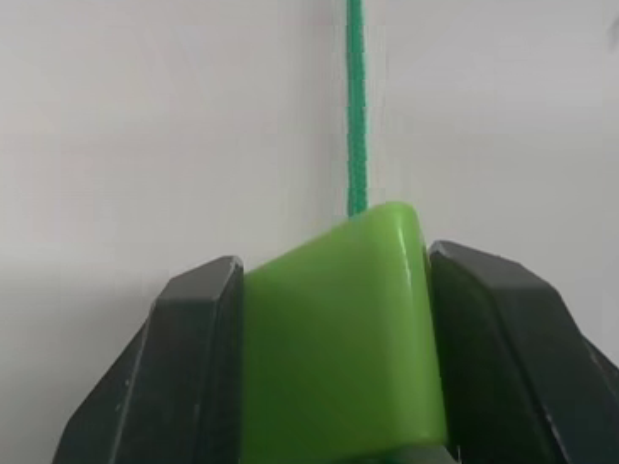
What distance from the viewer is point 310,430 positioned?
3.28 inches

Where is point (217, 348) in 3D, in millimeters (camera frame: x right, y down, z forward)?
(-10, 12, 71)

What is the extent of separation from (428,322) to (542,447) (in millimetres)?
22

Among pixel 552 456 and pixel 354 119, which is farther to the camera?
pixel 354 119

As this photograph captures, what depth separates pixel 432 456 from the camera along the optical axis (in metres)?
0.082

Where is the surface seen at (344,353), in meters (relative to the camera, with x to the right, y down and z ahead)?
(0.004, 0.015, 0.083)

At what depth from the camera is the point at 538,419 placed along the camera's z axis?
0.206 feet

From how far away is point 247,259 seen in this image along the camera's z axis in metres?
0.108

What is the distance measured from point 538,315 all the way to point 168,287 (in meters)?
0.043

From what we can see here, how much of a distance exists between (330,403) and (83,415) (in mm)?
30

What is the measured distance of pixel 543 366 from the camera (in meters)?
0.066

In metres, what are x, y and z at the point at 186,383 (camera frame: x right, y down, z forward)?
(-0.012, 0.015, 0.066)

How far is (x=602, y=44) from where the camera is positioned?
12.4cm

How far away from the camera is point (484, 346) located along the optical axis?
0.237ft

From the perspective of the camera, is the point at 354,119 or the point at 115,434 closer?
the point at 115,434

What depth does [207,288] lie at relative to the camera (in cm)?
8.0

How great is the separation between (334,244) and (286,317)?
12 millimetres

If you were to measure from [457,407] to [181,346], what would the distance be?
0.108 ft

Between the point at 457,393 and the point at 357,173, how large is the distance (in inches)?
1.73

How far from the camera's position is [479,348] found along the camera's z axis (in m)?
0.074
